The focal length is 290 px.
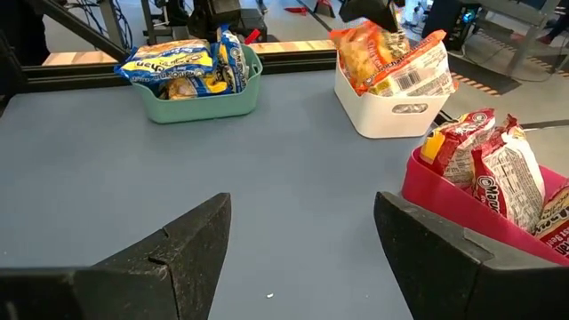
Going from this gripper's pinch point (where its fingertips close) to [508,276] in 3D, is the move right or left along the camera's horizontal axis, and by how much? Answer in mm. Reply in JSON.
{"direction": "right", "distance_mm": 34}

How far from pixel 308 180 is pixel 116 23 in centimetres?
150.4

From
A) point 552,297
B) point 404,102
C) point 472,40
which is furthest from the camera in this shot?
point 472,40

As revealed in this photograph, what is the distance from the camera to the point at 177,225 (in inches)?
3.09

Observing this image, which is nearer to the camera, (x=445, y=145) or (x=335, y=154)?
(x=445, y=145)

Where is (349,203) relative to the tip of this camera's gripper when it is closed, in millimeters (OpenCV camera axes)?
(78, 39, 269)

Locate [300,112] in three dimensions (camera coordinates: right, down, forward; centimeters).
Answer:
(3.5, -8.4, 53.2)

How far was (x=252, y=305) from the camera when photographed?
0.28 m

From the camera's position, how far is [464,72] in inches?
112.04

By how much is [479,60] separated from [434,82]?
3.35 m

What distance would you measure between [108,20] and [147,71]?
130.7 centimetres

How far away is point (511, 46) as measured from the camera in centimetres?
326.6

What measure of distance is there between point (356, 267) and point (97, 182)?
33.5 centimetres

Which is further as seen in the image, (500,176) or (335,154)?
(335,154)

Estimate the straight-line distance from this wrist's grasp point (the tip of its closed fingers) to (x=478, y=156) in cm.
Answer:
26.0

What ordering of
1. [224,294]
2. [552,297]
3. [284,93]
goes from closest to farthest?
[552,297]
[224,294]
[284,93]

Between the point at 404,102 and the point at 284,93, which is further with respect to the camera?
the point at 284,93

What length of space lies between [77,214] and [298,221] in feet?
0.85

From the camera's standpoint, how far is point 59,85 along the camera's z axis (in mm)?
533

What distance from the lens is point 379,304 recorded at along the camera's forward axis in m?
0.28

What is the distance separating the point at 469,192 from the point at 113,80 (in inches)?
23.97

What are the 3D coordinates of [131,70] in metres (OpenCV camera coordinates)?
(-0.214, -0.126, 0.413)

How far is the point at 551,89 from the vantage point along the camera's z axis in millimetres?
2641

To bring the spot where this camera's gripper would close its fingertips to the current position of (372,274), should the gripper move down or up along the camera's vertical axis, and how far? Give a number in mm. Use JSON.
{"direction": "down", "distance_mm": 104}

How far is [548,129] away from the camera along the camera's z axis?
2.13 metres

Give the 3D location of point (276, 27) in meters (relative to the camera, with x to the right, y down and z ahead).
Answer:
(-0.052, -1.513, 3.342)

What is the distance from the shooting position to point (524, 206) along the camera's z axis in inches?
11.50
